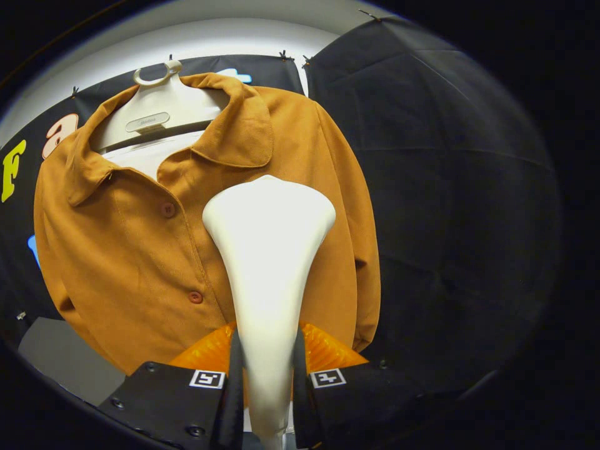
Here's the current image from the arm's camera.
How far is the brown button-up shirt seen at <140, 250> to pixel <402, 144>, in cm? Reply in plain English.
Roughly 70.6 cm.
How far is pixel <198, 200> to pixel <256, 275>, in cm? Reply in plain English.
Roughly 10.0 cm.
How far is pixel <198, 97> to pixel <431, 213>, in cm? Reply in plain English.
Roughly 60.2 cm.
How far is pixel <195, 265> to pixel <220, 265>, in cm? Reply in plain English.
Roughly 2.4 cm.
What distance is pixel <195, 265> from the camera at, in cm? Reply in plain English.
That's 16.6 cm.
How far off is the brown button-up shirt seen at <140, 250> from whoever took this picture, in cm? Reply in plain English.
I'd say 14.6 cm.
In terms of distance from the camera, does pixel <256, 275> exceed pixel <198, 200>?
No.
